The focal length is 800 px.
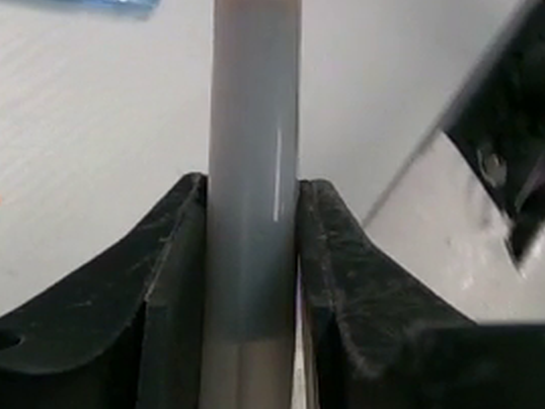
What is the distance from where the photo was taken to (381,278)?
9.5 centimetres

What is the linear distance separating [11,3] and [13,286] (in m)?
0.12

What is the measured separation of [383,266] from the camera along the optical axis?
98 mm

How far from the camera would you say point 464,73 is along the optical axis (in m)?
0.54

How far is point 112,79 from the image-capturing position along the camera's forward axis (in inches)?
14.36

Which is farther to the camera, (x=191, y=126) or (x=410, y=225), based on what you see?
(x=410, y=225)

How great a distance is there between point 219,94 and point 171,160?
255 millimetres

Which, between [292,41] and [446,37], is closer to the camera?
[292,41]

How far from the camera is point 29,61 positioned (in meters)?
0.34

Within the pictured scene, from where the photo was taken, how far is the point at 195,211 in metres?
0.12

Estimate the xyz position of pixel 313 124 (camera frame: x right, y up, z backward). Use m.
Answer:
(0.022, 0.045, -0.437)

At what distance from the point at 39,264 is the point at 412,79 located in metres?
0.27

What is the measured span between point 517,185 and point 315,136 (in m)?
0.18

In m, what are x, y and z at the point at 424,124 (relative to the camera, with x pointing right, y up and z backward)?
(0.096, 0.051, -0.498)

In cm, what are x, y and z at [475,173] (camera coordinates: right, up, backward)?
(13.3, 2.1, -51.8)

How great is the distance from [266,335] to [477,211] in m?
0.42

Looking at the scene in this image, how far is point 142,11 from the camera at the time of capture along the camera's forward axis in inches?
14.95

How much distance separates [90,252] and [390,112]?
0.703 feet

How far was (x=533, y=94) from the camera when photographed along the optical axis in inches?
21.34

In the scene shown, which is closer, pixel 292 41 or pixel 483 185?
pixel 292 41

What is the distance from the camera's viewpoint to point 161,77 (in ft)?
1.25

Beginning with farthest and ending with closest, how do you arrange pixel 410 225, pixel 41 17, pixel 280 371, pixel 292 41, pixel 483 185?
1. pixel 483 185
2. pixel 410 225
3. pixel 41 17
4. pixel 292 41
5. pixel 280 371

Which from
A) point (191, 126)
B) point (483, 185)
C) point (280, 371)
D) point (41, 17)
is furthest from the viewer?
point (483, 185)
